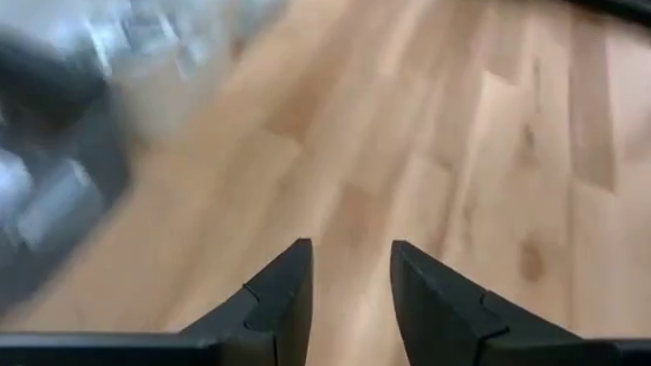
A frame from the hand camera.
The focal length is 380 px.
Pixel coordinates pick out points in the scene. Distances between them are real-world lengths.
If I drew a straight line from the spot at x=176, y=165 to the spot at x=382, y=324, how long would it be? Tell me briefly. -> Just about 7.6 inches.
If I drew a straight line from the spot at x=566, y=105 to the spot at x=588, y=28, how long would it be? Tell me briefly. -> Just about 6.9 inches.
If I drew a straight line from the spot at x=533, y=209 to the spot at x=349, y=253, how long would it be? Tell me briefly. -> Just about 6.5 inches.
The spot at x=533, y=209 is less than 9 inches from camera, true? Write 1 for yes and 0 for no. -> 0
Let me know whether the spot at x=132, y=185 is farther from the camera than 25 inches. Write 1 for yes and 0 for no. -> 0
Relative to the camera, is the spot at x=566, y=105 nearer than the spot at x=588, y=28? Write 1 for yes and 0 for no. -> 1
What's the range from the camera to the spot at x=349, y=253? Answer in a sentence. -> That's 10.7 inches.
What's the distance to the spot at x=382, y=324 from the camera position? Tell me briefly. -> 9.7 inches.
